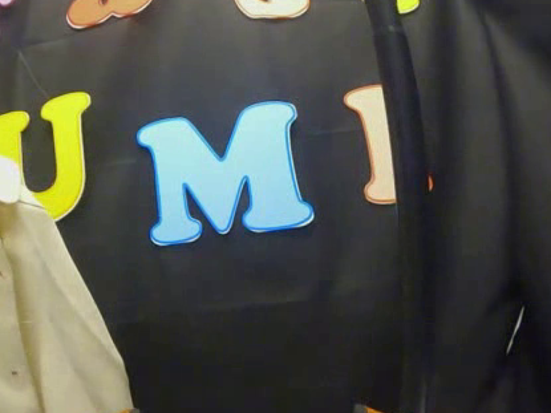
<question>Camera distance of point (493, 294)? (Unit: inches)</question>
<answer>36.3 inches</answer>
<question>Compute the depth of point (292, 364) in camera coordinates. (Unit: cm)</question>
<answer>87.2 centimetres</answer>
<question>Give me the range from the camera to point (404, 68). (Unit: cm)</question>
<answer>17.1 centimetres</answer>
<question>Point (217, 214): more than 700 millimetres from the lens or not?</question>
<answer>yes</answer>
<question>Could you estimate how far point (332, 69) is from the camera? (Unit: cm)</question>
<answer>90.2 centimetres</answer>
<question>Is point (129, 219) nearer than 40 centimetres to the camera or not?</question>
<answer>no</answer>
